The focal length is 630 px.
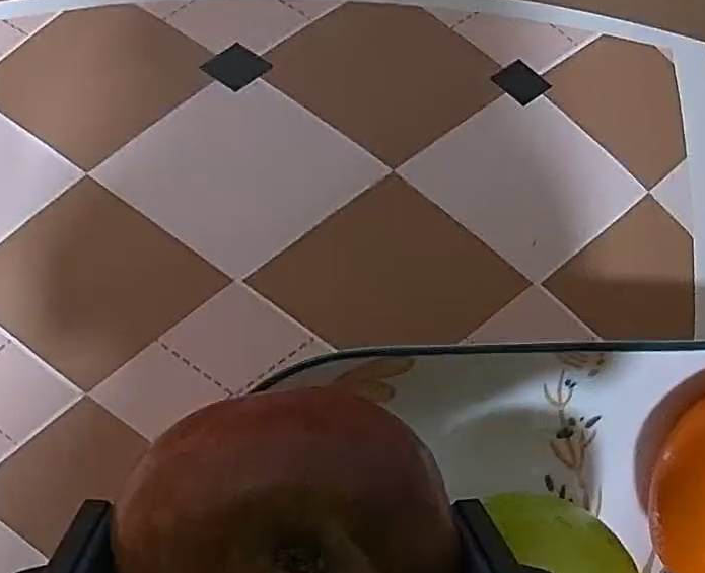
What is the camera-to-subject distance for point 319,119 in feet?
0.548

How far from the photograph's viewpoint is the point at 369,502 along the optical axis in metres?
0.084

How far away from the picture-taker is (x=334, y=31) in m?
0.169

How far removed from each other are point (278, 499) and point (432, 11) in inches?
5.88

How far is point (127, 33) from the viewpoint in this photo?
16.0cm

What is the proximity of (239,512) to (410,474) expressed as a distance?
0.026 metres

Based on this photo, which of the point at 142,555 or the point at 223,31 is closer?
the point at 142,555

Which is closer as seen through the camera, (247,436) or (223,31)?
(247,436)

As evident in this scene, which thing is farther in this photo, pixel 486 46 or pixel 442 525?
pixel 486 46

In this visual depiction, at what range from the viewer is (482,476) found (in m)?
0.160

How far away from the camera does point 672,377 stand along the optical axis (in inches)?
6.08

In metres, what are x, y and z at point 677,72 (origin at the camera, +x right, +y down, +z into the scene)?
(0.114, -0.075, 0.186)

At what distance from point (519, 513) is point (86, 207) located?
134 millimetres

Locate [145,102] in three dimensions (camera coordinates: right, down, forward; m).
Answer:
(-0.056, -0.052, 0.160)

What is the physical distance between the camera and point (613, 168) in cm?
18.0

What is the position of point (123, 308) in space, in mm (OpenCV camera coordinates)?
(-61, 5, 157)

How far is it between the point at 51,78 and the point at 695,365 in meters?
0.197

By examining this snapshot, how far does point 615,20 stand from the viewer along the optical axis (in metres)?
0.183

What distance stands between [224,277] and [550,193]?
0.097 meters

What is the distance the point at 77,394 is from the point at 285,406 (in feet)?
0.292

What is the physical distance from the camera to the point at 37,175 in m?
0.155
